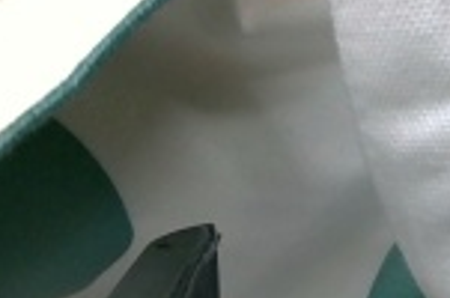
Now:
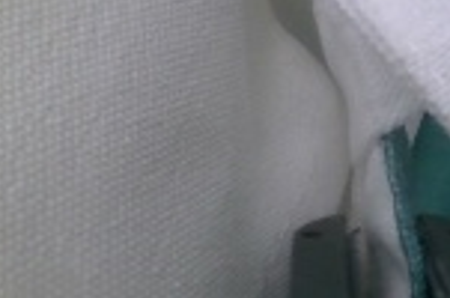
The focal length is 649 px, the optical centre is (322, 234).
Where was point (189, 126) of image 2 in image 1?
[397, 263]
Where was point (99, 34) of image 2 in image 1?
[362, 202]
